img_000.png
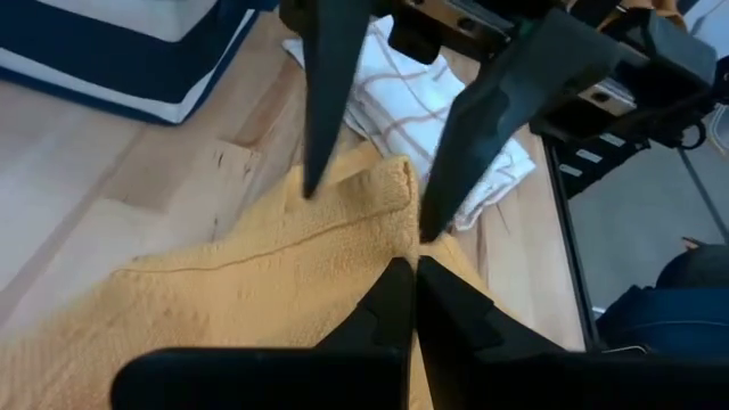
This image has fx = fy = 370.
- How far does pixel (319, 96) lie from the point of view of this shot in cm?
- About 10.8 cm.
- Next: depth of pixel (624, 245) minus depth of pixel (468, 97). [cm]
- About 141.7 cm further away.
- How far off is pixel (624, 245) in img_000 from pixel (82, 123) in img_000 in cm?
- Estimated: 184.2 cm.
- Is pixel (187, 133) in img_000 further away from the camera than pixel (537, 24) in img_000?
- yes
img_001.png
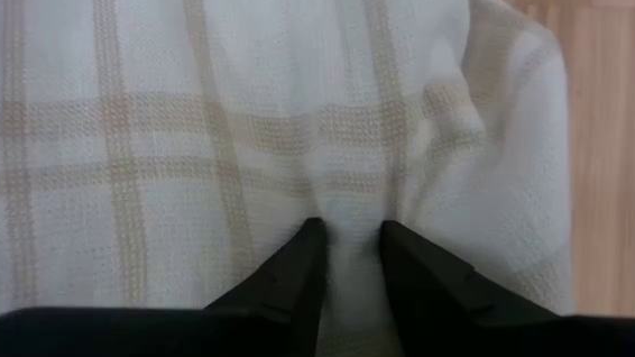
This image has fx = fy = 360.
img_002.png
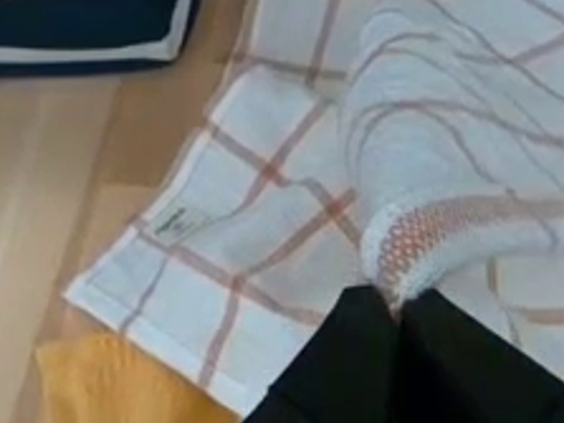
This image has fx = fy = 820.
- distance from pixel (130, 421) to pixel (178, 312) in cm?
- Roughly 5.6 cm.
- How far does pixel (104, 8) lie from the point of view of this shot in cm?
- Around 40.4 cm.
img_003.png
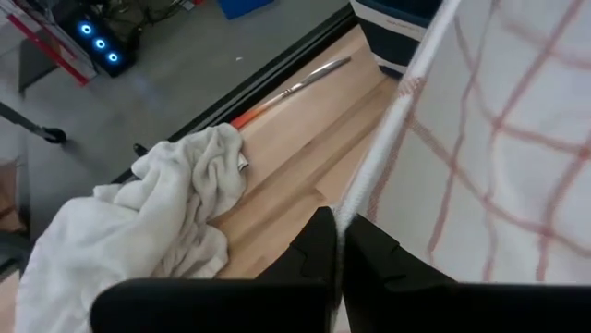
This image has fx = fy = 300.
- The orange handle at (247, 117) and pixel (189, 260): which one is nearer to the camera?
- Pixel (189, 260) is the nearer one.
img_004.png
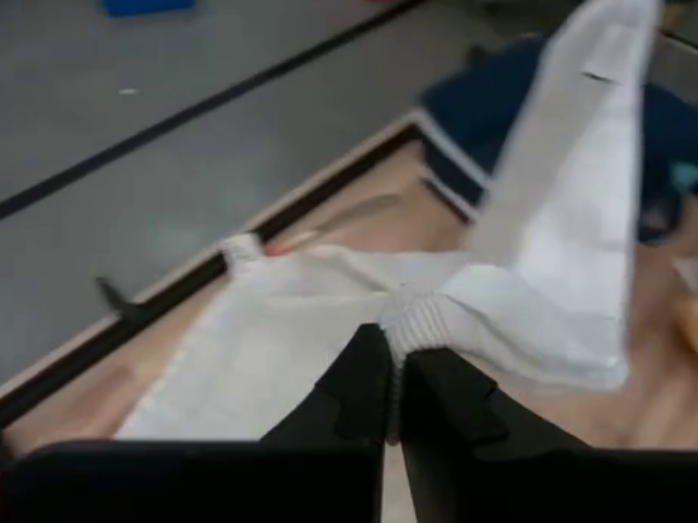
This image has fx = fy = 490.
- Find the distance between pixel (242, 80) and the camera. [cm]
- It's roughly 198.8 cm from the lens.
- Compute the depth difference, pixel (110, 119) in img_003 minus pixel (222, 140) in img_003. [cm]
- 157.4 cm more distance.
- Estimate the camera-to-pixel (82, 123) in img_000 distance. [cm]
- Around 27.4 cm.
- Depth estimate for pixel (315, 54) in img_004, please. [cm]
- About 213.4 cm from the camera.
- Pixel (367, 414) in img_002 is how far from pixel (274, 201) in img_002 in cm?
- Approximately 35.4 cm.
